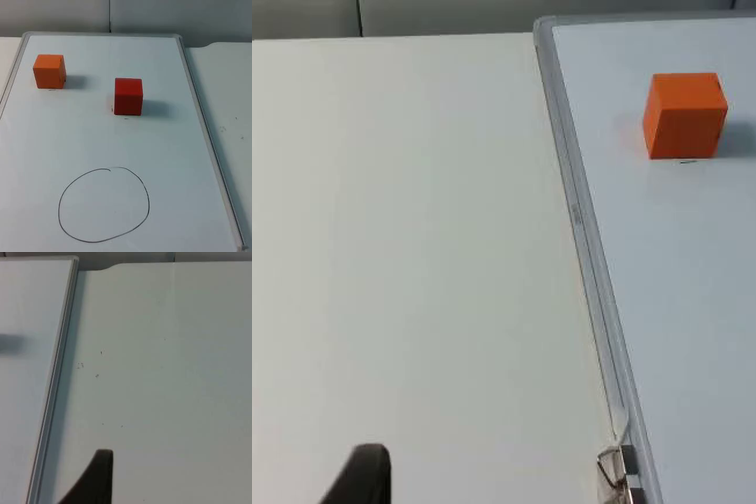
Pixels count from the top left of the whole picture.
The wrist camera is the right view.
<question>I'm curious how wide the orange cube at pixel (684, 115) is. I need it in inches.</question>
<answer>Roughly 2.5 in.</answer>
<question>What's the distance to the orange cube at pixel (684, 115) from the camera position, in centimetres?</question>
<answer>Roughly 55.4 cm.</answer>
